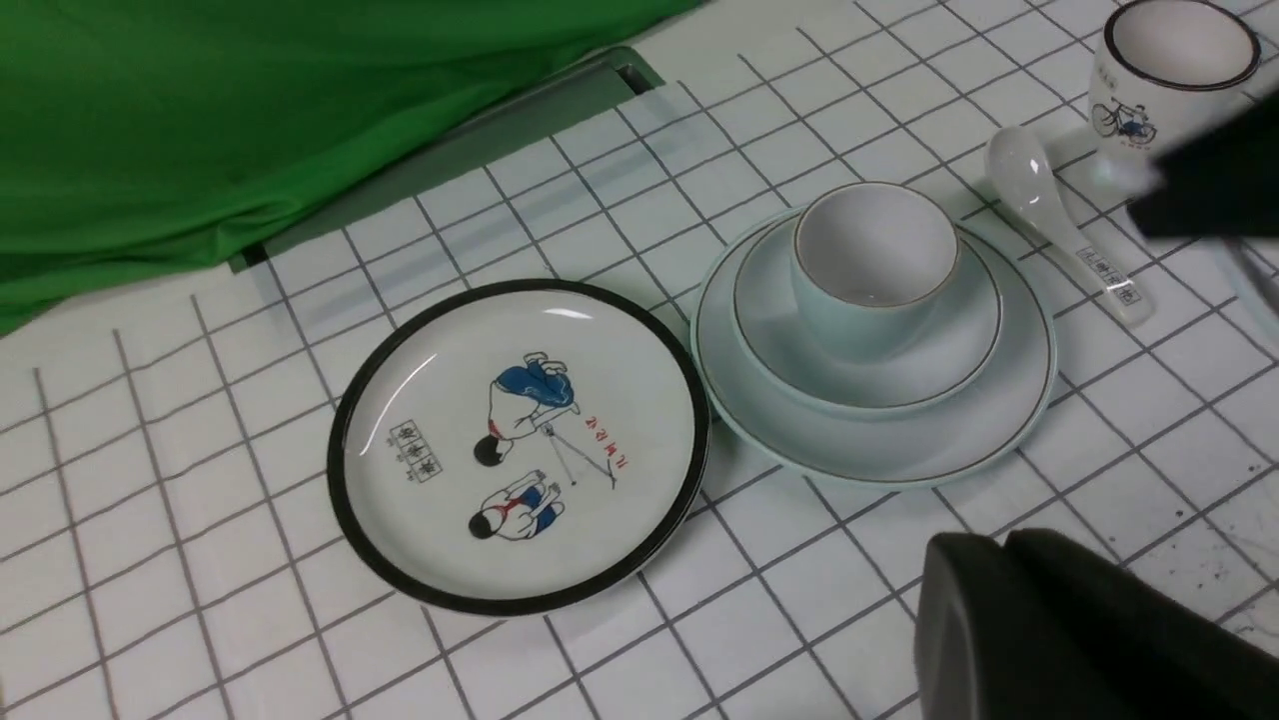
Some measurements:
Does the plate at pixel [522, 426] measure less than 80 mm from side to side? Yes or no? no
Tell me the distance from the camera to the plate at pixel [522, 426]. 465 mm
